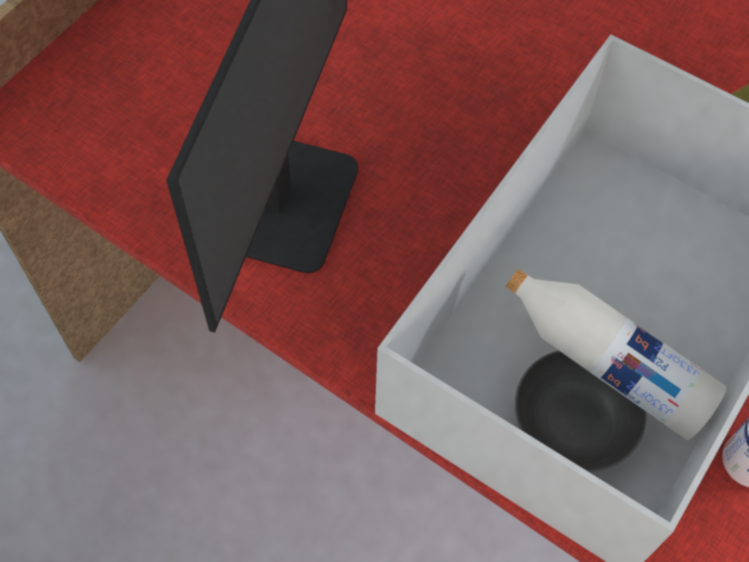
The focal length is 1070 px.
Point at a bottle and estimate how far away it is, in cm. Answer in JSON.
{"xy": [620, 353], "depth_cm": 139.2}
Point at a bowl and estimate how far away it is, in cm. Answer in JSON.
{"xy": [577, 414], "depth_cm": 149.5}
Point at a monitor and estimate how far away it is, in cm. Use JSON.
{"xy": [255, 151], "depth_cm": 137.2}
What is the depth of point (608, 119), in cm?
167.6
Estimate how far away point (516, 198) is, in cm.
153.5
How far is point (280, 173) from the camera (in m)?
1.576
